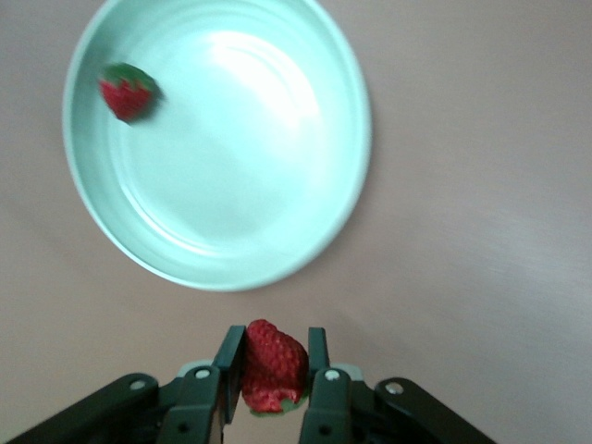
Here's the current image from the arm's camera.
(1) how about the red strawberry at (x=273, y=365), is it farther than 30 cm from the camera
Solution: no
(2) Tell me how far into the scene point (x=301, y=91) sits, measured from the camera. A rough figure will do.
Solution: 23 cm
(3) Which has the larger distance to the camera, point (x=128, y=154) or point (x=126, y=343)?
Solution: point (x=126, y=343)
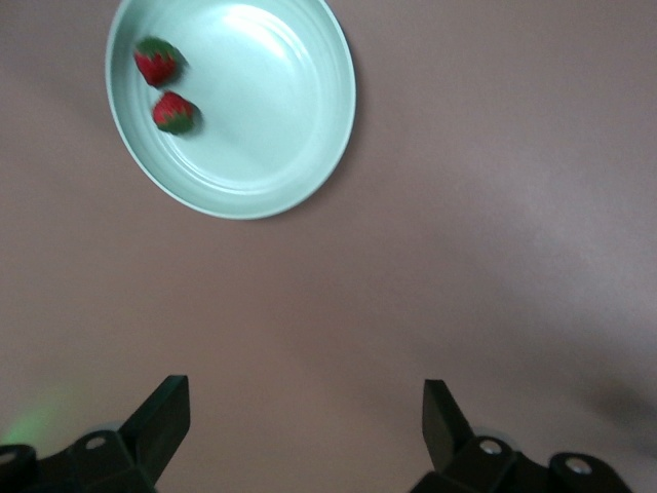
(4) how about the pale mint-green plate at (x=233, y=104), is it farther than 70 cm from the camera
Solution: no
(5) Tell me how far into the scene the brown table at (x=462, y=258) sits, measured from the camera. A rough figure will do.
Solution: 37 cm
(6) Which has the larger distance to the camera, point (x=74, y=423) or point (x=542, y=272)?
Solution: point (x=74, y=423)
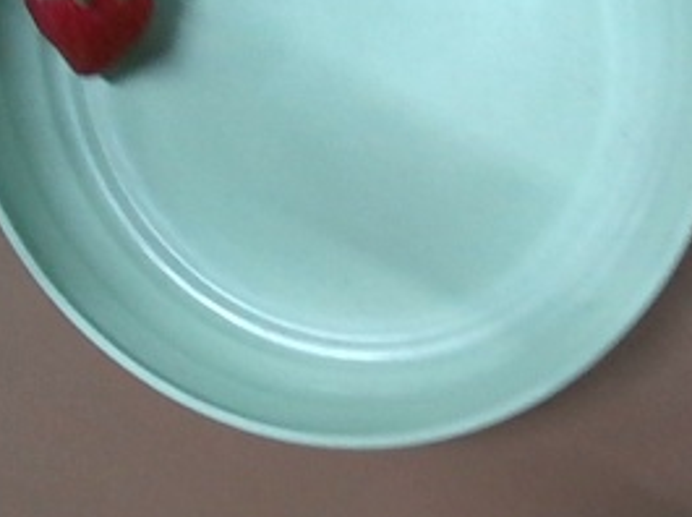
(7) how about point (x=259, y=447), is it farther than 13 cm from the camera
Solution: yes
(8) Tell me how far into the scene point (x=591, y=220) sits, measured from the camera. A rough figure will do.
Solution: 25 cm
